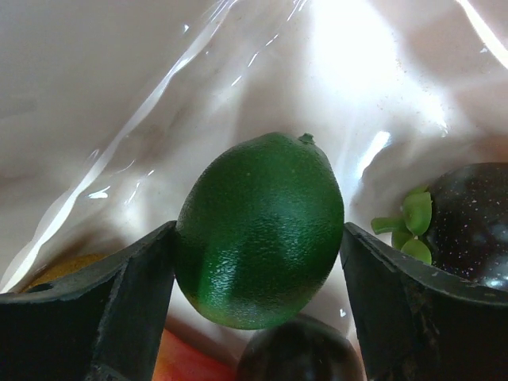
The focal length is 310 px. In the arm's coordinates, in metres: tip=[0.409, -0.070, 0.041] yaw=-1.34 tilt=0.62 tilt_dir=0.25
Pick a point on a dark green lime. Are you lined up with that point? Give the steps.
Dark green lime: pixel (258, 222)
Where the gripper would land if lowered straight down: (260, 230)
Error right in the picture: about 0.000 m
Error up in the picture: about 0.017 m
Picture right, in the arm's axes = (cos(yaw), sin(yaw)) = (cos(-1.34), sin(-1.34)) = (0.229, -0.973)
Picture up, in the arm's axes = (-sin(yaw), cos(yaw)) = (0.973, 0.229)
Move = error right * picture right + error up * picture up = 0.000 * (0.229, -0.973) + 0.017 * (0.973, 0.229) = (0.017, 0.004) m
Target = tip + move = (0.409, -0.070) + (0.017, 0.004) = (0.426, -0.066) m
Length of the move = sqrt(0.017^2 + 0.004^2) = 0.017 m
Lined up (within 0.02 m)? 0.017 < 0.02, so yes
